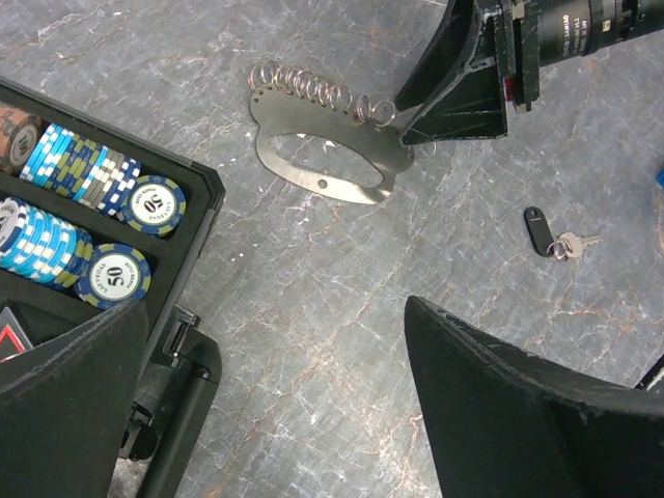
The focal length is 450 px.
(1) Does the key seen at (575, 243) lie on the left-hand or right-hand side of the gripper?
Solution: The key seen at (575, 243) is positioned to the gripper's right.
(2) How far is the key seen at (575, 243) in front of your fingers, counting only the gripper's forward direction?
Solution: To be level with the key seen at (575, 243), the gripper must still advance 18.8 centimeters.
